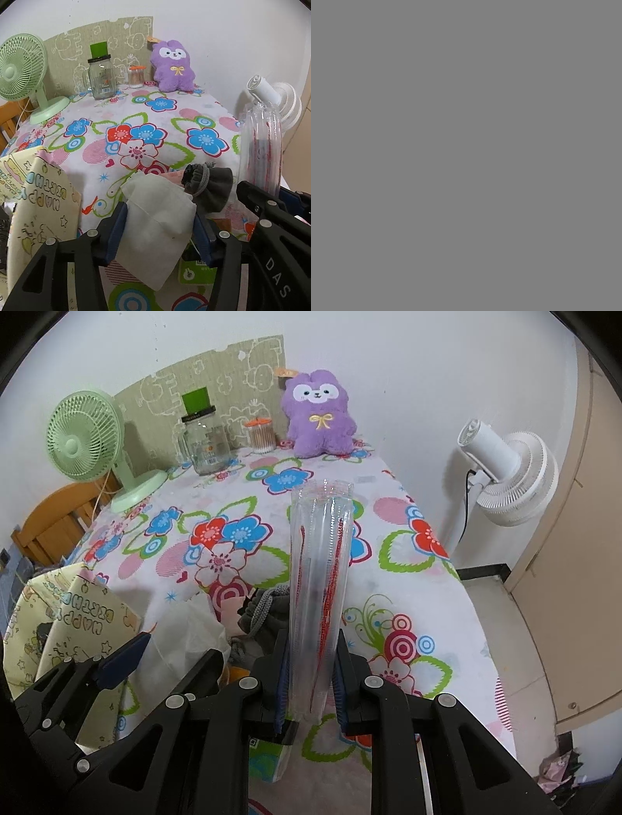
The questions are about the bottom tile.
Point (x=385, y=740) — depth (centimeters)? Roughly 5.1 cm
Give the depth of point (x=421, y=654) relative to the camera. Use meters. Roughly 0.168 m
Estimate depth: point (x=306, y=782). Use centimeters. Roughly 11.6 cm
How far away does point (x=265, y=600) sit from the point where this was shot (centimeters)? Roughly 15.8 cm
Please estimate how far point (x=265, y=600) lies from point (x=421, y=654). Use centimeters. Roughly 12.6 cm
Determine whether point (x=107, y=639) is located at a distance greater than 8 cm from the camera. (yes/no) Yes
